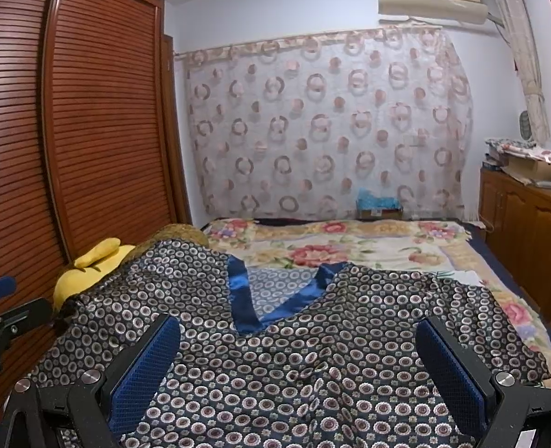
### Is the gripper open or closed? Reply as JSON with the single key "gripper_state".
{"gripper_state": "open"}

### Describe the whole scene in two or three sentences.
A dark patterned garment with shiny blue trim at its neckline is spread out in the foreground, with a bed covered in a floral blanket behind it. A pale curtain with a circle pattern hangs on the far wall, with brown louvered doors on the left and a wooden cabinet on the right. Black gripper fingers with blue pads show at the lower edges of the view.

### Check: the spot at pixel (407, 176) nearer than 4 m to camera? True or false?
True

